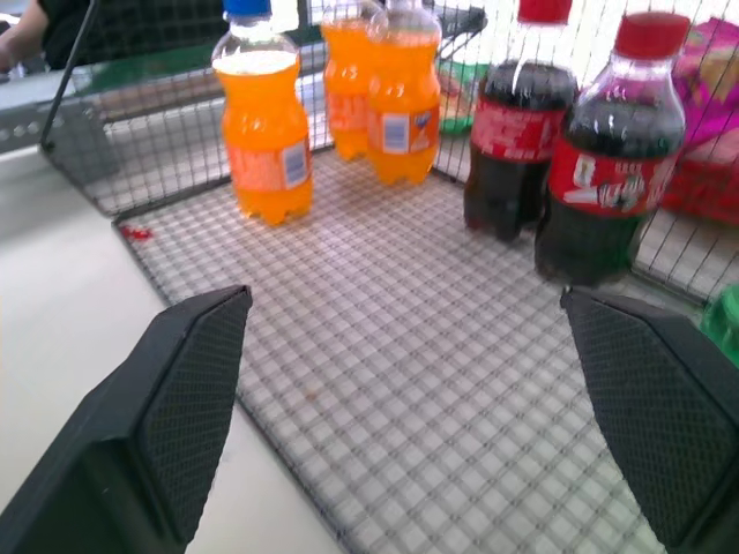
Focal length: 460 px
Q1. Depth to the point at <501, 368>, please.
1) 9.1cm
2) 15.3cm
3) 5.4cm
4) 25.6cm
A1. 4)

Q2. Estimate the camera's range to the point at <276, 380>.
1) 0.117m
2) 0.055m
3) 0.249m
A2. 3)

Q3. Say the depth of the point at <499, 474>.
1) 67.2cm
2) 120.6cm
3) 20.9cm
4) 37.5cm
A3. 3)

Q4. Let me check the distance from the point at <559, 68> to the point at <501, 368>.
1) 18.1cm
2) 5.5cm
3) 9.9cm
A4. 1)

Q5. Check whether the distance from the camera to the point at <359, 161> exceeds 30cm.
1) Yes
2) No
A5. 1)

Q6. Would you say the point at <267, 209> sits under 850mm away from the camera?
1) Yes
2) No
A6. 1)

